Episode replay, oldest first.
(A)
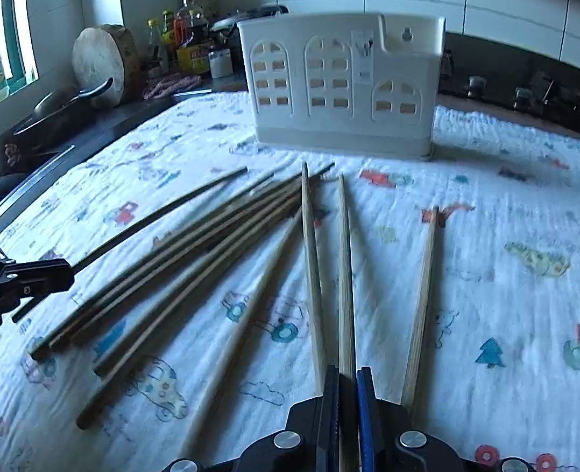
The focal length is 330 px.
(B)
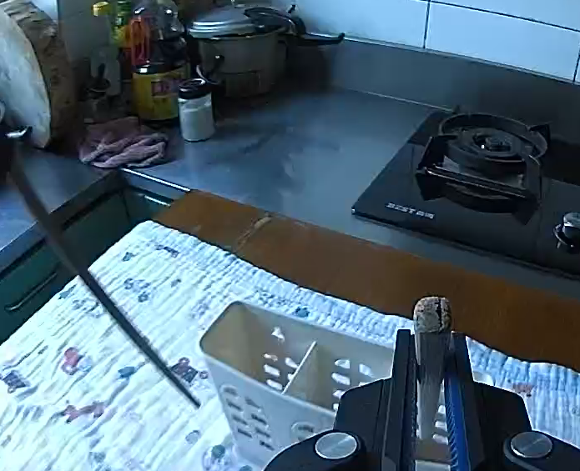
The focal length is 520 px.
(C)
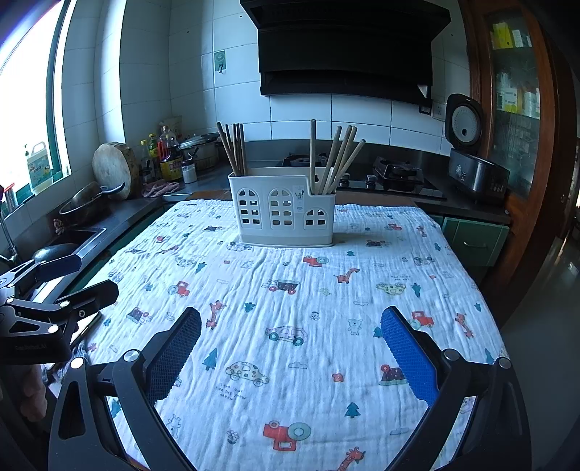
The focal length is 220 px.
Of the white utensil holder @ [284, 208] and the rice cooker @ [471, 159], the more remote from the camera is the rice cooker.
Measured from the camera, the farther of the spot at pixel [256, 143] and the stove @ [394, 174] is the spot at pixel [256, 143].
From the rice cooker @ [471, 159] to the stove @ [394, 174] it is 37.9 centimeters.
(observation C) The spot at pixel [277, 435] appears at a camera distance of 15.8 centimeters.
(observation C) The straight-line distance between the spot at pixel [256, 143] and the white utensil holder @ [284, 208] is 91.9 centimeters.
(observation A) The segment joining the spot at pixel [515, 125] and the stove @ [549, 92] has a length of 37.8 centimeters.
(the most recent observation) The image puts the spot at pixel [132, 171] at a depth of 74.3 centimeters.
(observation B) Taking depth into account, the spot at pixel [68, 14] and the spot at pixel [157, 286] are 70.2 centimeters apart.
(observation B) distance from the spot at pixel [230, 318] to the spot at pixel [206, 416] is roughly 14.2 centimeters
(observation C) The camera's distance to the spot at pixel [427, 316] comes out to 26.8 centimeters.
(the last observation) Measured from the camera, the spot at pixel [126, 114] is 75.0 centimeters away.
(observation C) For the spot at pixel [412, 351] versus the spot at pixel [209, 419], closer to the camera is the spot at pixel [412, 351].
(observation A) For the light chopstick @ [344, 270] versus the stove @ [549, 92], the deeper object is the stove.
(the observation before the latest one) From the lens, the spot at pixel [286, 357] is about 38.6 centimeters away.
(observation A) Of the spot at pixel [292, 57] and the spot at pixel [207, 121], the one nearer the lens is the spot at pixel [292, 57].
